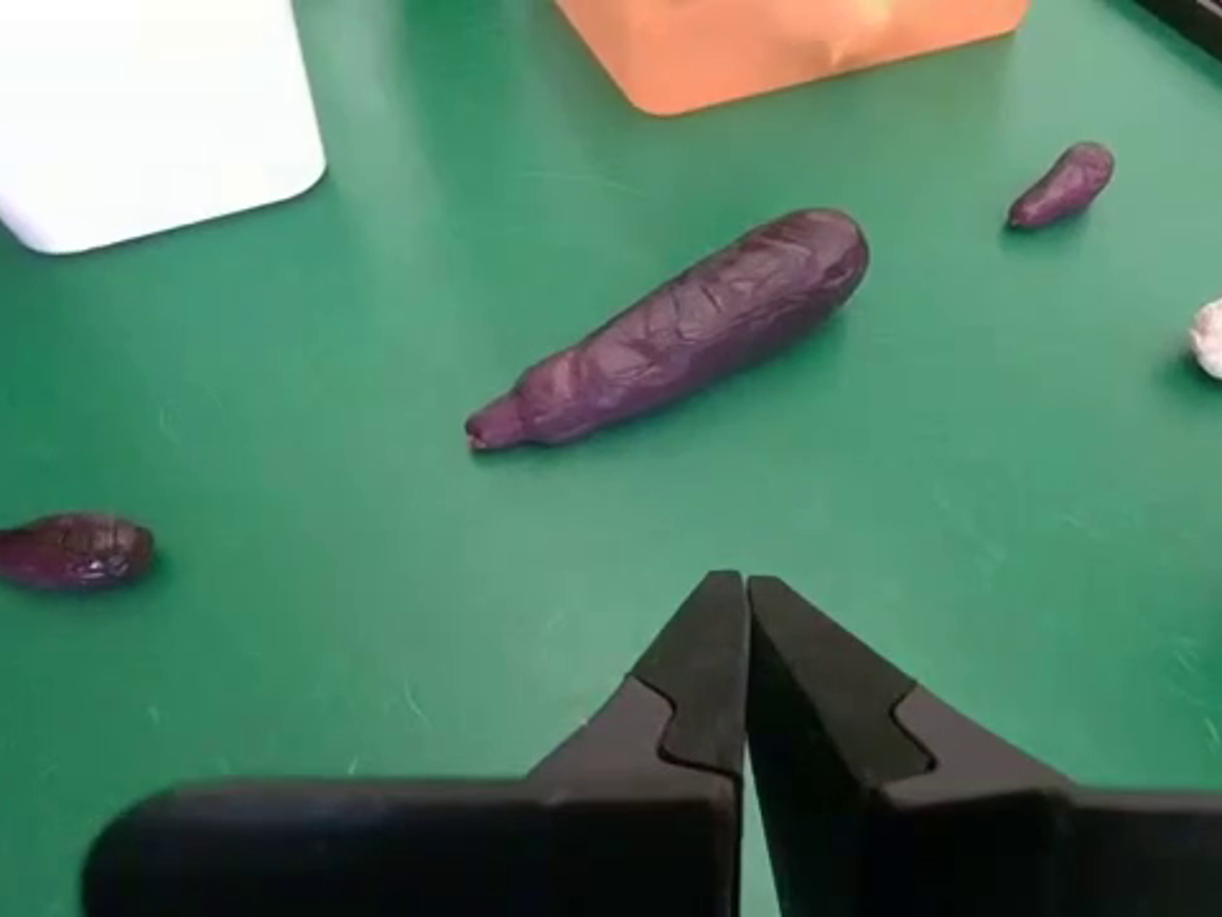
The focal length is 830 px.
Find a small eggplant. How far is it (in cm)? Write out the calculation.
Position in the image: (77, 551)
Edges: (50, 518), (50, 589)
Apparent size = 589 - 518 = 71 px
Real size ~ 2.1 cm
Depth = focal length * real size / apparent size = 830 * 2.1 / 71 = 24.5 cm
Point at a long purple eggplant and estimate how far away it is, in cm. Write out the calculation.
Position in the image: (762, 291)
Edges: (494, 450), (861, 234)
Apparent size = sqrt((861 - 494)**2 + (450 - 234)**2) = 426 px
Real size ~ 15.4 cm
Depth = focal length * real size / apparent size = 830 * 15.4 / 426 = 30.0 cm
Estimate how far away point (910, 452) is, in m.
0.293
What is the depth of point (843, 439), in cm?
29.6
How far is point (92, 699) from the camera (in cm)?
23.3
